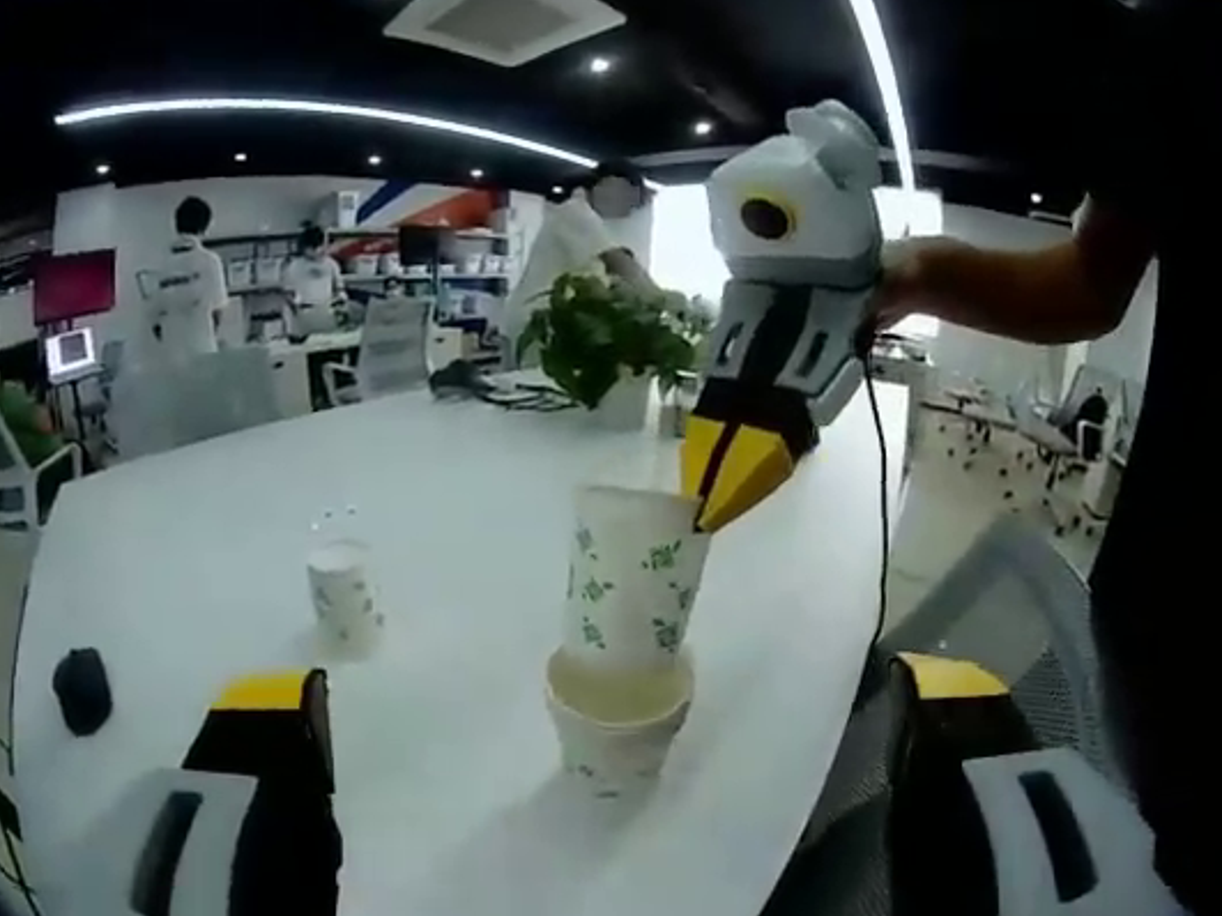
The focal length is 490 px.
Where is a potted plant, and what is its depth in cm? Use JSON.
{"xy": [606, 339], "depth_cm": 85.9}
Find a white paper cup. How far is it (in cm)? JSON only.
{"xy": [617, 721], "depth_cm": 19.1}
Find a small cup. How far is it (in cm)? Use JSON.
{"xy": [350, 617], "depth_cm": 32.6}
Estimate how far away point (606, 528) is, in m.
0.197
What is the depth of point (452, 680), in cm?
33.0
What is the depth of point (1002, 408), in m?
3.225
